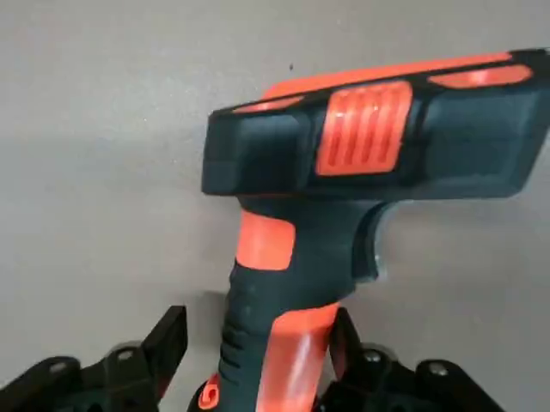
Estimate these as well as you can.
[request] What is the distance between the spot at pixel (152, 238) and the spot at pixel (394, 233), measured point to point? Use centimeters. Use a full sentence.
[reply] The direct distance between the spot at pixel (152, 238) and the spot at pixel (394, 233) works out to 12.0 centimeters.
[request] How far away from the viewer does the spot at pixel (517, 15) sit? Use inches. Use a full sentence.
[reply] The spot at pixel (517, 15) lies at roughly 5.4 inches from the camera.
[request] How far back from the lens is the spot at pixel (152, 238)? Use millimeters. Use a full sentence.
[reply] The range from the camera to the spot at pixel (152, 238) is 171 millimeters.
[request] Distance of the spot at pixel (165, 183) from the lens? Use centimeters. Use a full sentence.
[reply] The spot at pixel (165, 183) is at a depth of 16.5 centimeters.
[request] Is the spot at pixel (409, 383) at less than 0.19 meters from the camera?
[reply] Yes.
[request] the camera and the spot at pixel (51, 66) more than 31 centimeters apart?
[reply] No.
